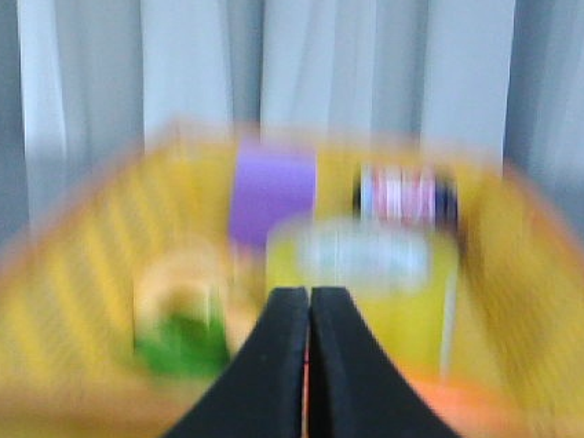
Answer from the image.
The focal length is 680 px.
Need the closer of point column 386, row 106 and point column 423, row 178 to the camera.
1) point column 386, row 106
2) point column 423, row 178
2)
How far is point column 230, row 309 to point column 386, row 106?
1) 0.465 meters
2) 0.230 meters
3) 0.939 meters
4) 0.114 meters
1)
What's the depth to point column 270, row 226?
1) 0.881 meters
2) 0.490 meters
2)
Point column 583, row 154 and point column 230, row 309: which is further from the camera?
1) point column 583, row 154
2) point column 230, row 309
1)
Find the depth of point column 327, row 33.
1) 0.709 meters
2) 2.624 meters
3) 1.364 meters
1)
